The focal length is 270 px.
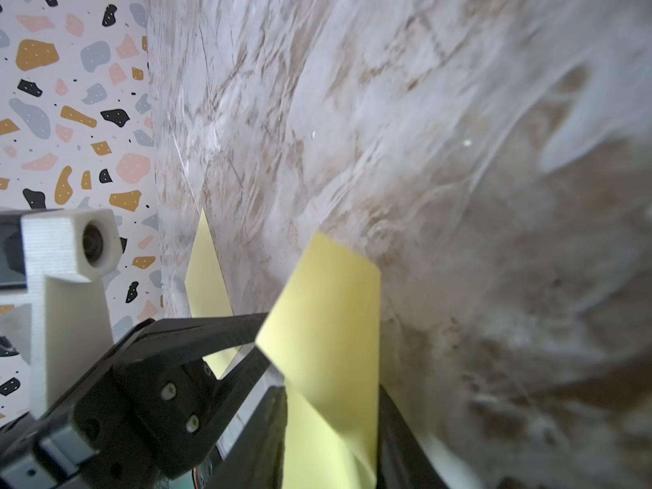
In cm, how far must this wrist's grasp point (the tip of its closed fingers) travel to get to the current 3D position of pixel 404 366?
3.0

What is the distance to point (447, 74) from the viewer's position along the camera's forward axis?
0.082 m

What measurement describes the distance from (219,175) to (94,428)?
0.183 m

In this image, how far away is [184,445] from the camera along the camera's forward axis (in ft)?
0.459

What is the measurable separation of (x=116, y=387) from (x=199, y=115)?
0.241 metres

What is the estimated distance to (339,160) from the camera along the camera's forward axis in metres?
0.122

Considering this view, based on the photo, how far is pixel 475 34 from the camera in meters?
0.075

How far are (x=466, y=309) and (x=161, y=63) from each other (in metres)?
0.517

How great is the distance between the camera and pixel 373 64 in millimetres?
104

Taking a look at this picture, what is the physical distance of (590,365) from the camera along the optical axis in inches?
2.42

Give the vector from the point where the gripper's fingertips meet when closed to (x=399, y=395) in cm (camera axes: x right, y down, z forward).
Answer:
(2.7, 0.3, 0.9)

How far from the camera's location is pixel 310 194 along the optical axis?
0.140 meters

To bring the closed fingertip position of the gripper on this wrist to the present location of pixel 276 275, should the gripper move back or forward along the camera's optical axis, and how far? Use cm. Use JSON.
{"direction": "forward", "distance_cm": 7.9}

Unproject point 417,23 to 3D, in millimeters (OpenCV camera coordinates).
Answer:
(30, -67, 89)

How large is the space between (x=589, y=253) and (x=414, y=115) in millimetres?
60

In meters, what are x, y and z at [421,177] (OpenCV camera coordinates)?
(0.032, -0.021, 0.091)

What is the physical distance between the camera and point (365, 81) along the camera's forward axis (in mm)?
107

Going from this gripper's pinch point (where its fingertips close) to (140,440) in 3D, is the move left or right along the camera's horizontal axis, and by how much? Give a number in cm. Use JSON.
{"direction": "left", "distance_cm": 9.0}

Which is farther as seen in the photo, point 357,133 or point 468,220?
point 357,133

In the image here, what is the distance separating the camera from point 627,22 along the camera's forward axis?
5.4 centimetres

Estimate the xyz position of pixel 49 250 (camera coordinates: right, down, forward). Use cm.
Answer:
(-11.8, 0.2, 11.7)

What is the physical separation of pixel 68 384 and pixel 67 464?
0.116 ft

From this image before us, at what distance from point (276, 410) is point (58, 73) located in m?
0.693

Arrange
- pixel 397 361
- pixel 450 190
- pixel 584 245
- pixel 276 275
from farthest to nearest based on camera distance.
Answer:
pixel 276 275 → pixel 397 361 → pixel 450 190 → pixel 584 245

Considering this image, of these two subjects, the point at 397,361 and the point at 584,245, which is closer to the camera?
the point at 584,245

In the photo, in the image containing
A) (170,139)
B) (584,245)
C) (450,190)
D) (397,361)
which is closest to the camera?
(584,245)
